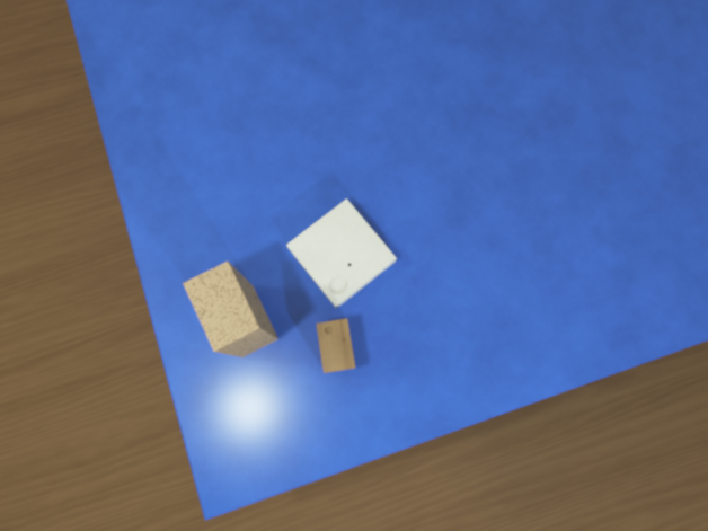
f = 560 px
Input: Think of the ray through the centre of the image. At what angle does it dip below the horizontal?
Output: 78°.
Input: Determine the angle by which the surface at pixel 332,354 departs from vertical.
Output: 90°.
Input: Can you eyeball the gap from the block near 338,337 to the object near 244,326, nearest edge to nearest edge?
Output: 5.4 cm.
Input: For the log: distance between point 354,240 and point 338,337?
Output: 13.6 cm.
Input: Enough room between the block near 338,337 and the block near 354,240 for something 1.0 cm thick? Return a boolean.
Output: True
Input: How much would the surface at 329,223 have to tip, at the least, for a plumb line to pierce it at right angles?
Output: 0°.
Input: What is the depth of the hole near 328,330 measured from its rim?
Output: 0.5 cm.
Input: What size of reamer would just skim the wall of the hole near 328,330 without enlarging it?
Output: 1.0 cm.
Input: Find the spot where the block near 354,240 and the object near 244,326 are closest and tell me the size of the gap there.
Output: 7.0 cm.
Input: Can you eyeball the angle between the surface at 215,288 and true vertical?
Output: 90°.
